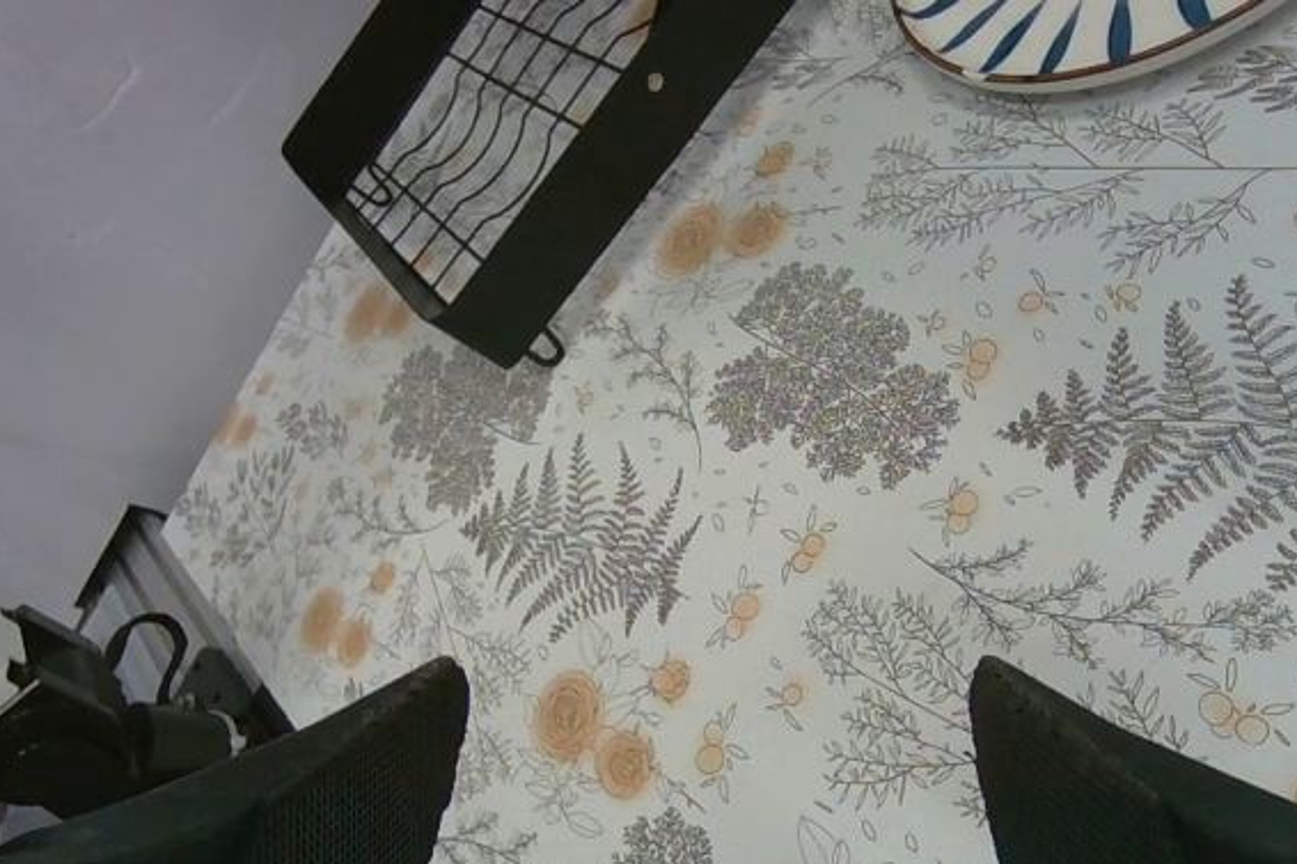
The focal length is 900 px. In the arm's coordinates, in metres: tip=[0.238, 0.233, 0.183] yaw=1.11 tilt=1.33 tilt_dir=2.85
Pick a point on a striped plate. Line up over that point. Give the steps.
Striped plate: at (1004, 44)
Going straight down, the gripper lands at: (1021, 800)
Offset right in the image: about 0.037 m
Offset up in the image: about 0.291 m
Image right, in the arm's axes = (cos(yaw), sin(yaw)) = (cos(1.11), sin(1.11)) = (0.445, 0.896)
Image up, in the arm's axes = (-sin(yaw), cos(yaw)) = (-0.896, 0.445)
Move = offset right * image right + offset up * image up = 0.037 * (0.445, 0.896) + 0.291 * (-0.896, 0.445) = (-0.244, 0.163) m
Target = tip + move = (0.238, 0.233) + (-0.244, 0.163) = (-0.006, 0.396) m
Distance to move = sqrt((-0.244)^2 + 0.163^2) = 0.293 m
Already lined up (within 0.02 m)? 0.293 >= 0.02, so no
